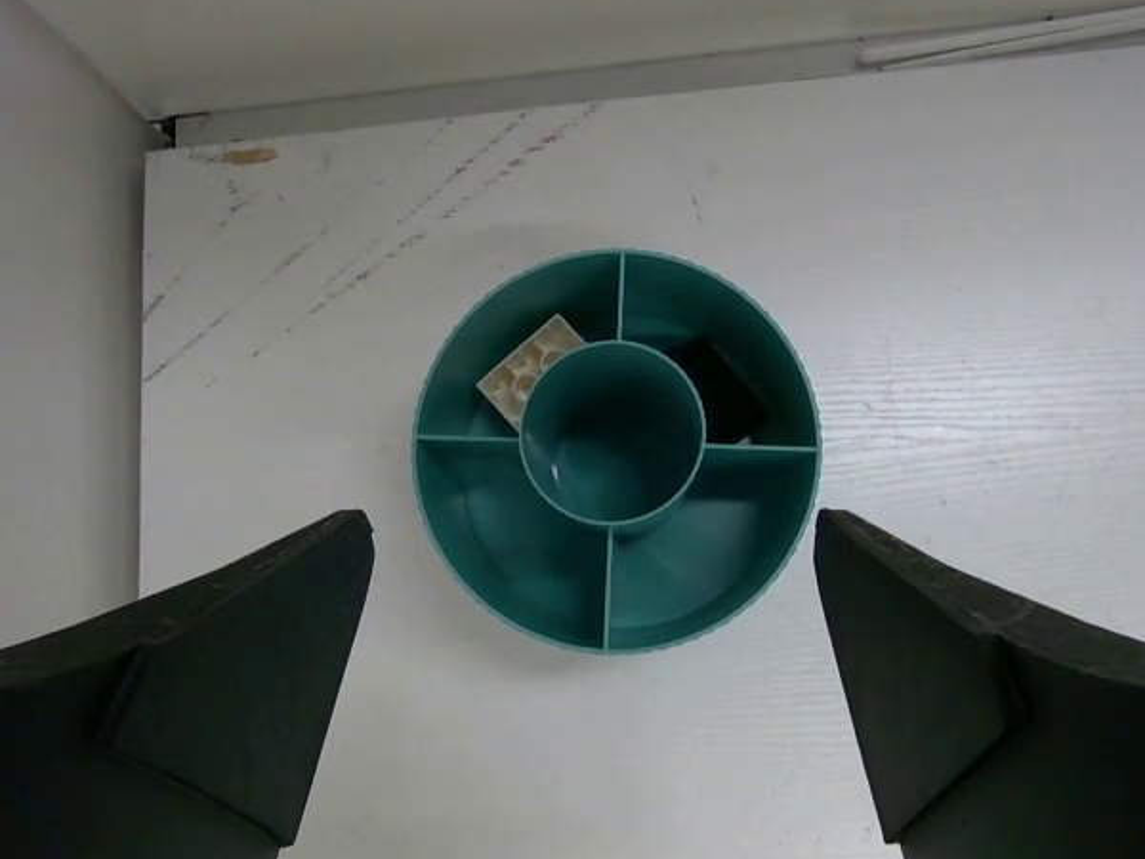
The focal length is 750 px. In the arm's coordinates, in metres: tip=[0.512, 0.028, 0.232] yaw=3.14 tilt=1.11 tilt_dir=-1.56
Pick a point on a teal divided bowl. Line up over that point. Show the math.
Teal divided bowl: pixel (607, 529)
Spot straight below the gripper: (613, 562)
Gap right in the picture: about -0.001 m
Gap up in the picture: about 0.011 m
Picture right, in the arm's axes = (cos(yaw), sin(yaw)) = (cos(3.14), sin(3.14)) = (-1.000, 0.002)
Picture up, in the arm's axes = (-sin(yaw), cos(yaw)) = (-0.002, -1.000)
Move = gap right * picture right + gap up * picture up = -0.001 * (-1.000, 0.002) + 0.011 * (-0.002, -1.000) = (0.001, -0.011) m
Goal = tip + move = (0.512, 0.028) + (0.001, -0.011) = (0.513, 0.017) m
Distance to move = sqrt(0.001^2 + (-0.011)^2) = 0.011 m
Lined up to begin with (within 0.02 m)? 0.011 < 0.02, so yes
